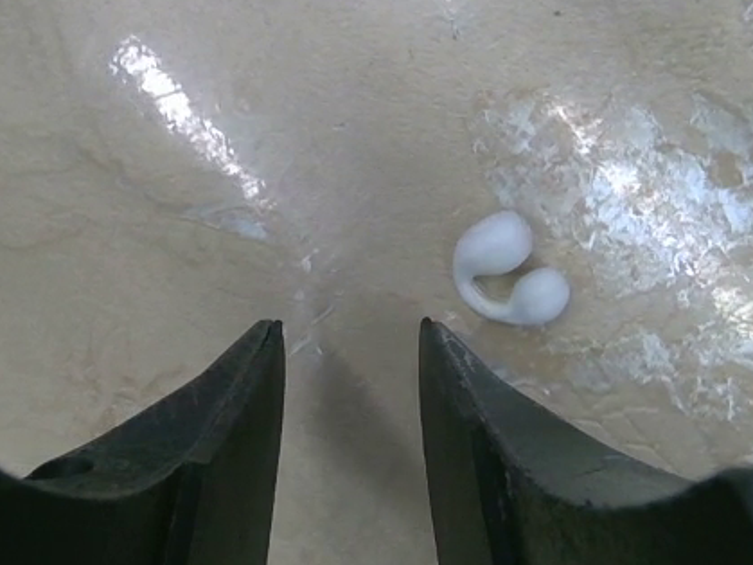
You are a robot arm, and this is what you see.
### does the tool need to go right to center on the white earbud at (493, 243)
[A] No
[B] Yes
B

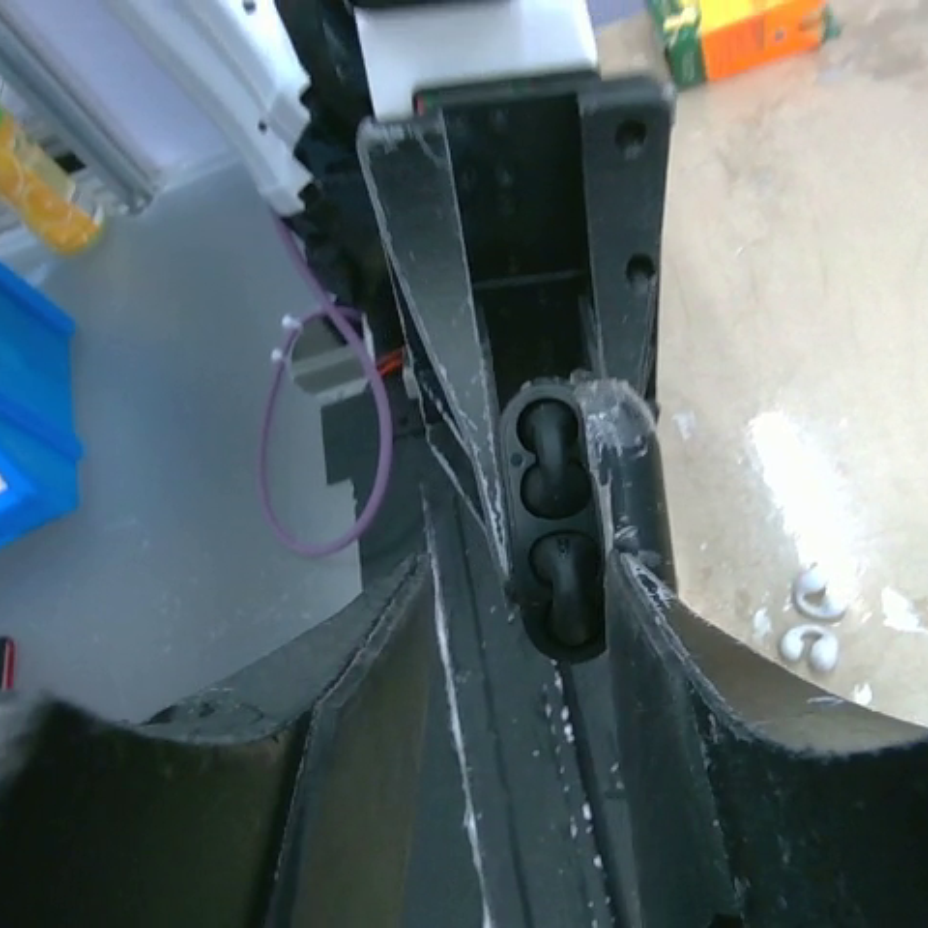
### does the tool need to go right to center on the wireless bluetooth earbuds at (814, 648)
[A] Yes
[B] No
A

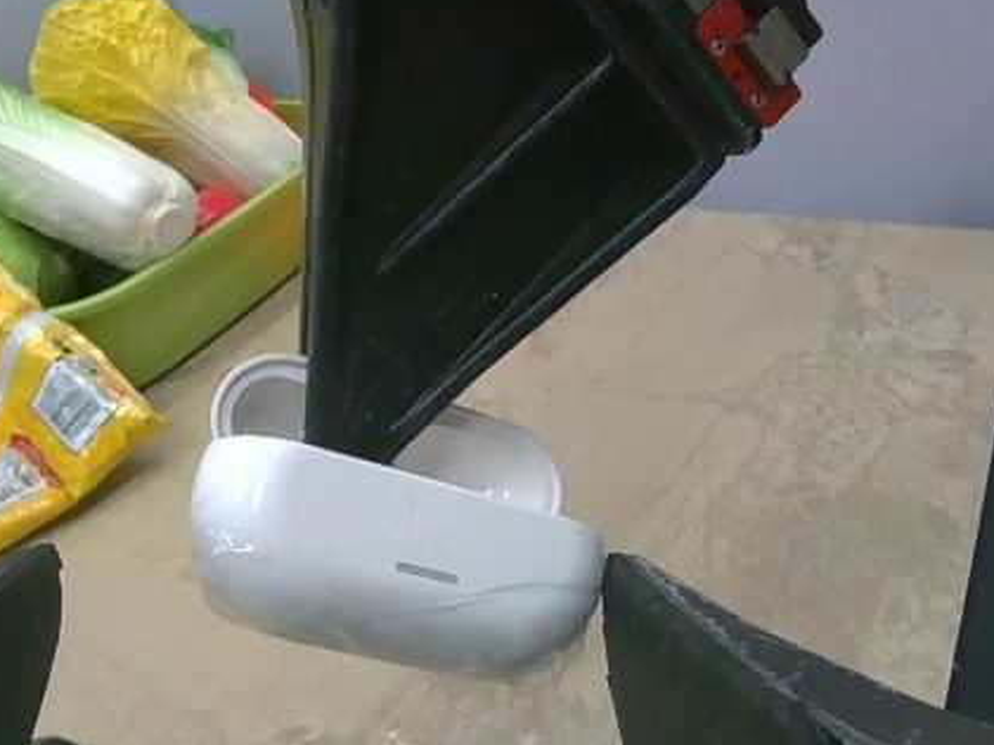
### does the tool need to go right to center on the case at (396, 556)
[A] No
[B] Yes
B

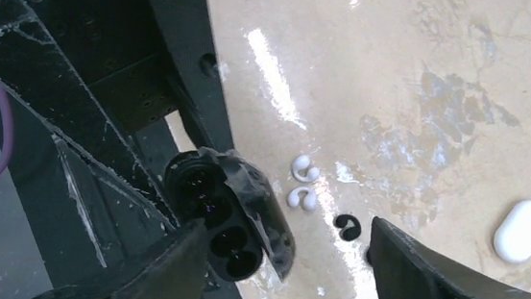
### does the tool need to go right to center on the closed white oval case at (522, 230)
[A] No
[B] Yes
B

